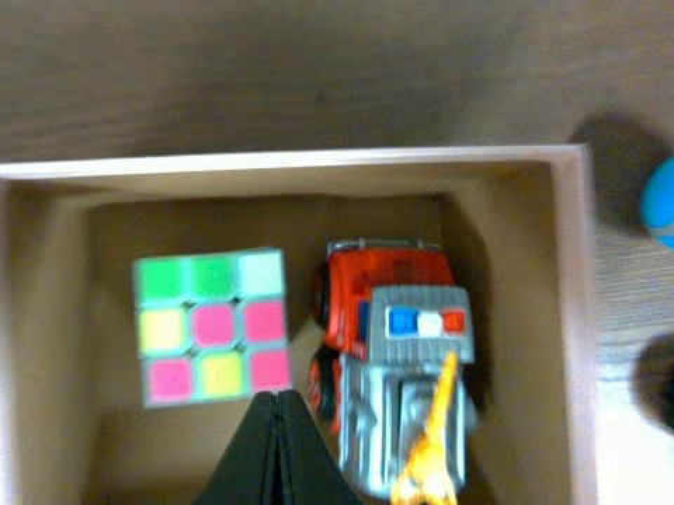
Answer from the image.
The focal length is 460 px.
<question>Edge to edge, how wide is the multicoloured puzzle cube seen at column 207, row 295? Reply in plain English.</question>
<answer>The real-world width of the multicoloured puzzle cube seen at column 207, row 295 is close to 0.057 metres.</answer>
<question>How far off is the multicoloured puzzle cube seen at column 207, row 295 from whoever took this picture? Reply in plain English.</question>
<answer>From the viewpoint of this photo, the multicoloured puzzle cube seen at column 207, row 295 is 0.176 metres away.</answer>
